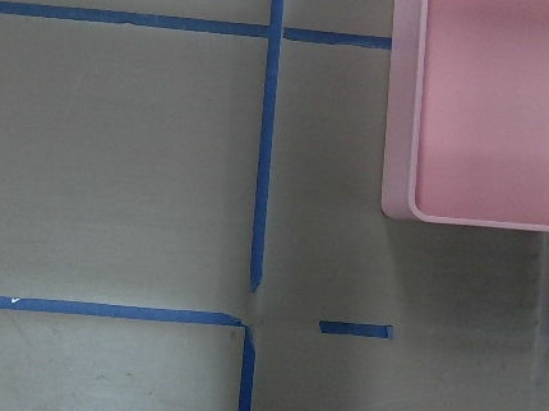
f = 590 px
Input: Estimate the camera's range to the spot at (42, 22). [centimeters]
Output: Approximately 48.6 cm.
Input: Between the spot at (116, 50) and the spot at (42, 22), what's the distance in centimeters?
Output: Approximately 6.4 cm.
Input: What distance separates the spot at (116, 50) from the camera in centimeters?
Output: Approximately 48.9 cm.
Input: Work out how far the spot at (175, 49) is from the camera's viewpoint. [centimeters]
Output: Approximately 49.4 cm.
